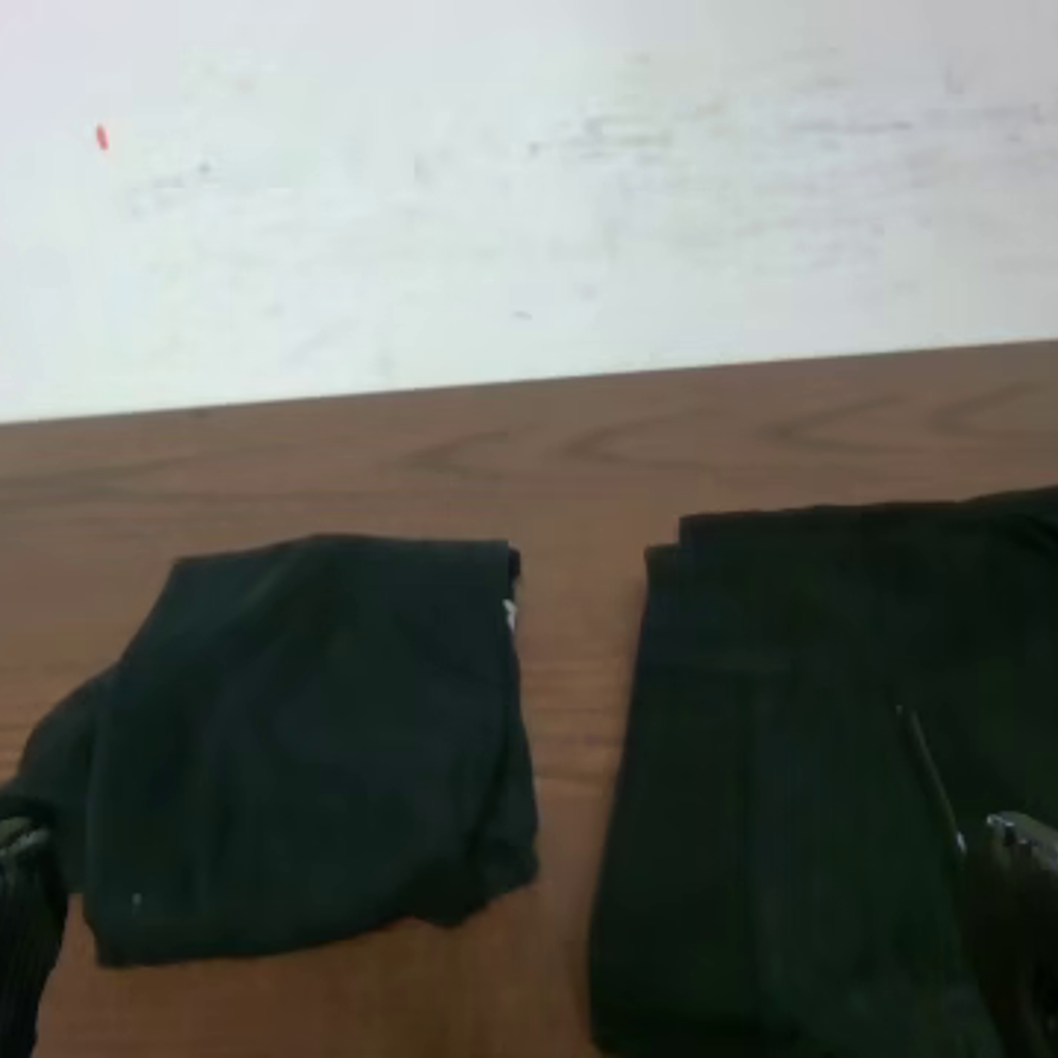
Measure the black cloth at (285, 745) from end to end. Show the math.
True size ≈ 16.9 cm
Edge pixels: (18, 769), (522, 725)
Size in the image = sqrt((522 - 18)^2 + (769 - 725)^2) = 506 px
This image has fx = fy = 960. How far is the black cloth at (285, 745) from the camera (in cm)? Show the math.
Depth = focal length * true size / size in the image = 960 * 16.9 / 506 = 32.1 cm
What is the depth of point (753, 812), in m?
0.298
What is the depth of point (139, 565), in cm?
45.0
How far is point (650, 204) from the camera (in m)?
0.550
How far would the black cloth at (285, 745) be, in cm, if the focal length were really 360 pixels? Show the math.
Depth = focal length * true size / size in the image = 360 * 16.9 / 506 = 12.0 cm
